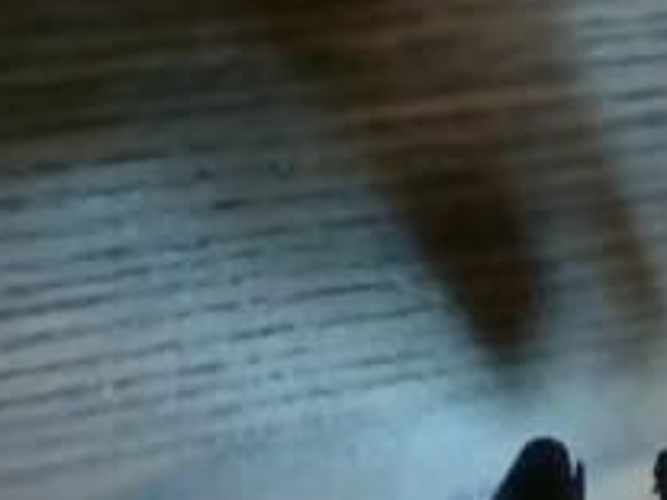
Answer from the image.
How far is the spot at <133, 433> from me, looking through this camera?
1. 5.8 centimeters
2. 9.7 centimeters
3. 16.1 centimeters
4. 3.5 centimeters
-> 2
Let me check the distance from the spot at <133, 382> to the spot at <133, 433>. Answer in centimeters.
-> 0.7 centimeters.
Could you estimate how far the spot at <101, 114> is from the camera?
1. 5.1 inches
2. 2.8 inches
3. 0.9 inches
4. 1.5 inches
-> 2
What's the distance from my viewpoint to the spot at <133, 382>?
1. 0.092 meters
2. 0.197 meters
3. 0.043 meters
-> 1
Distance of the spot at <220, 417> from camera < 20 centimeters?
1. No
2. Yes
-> 2
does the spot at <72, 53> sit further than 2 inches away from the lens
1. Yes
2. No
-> 1
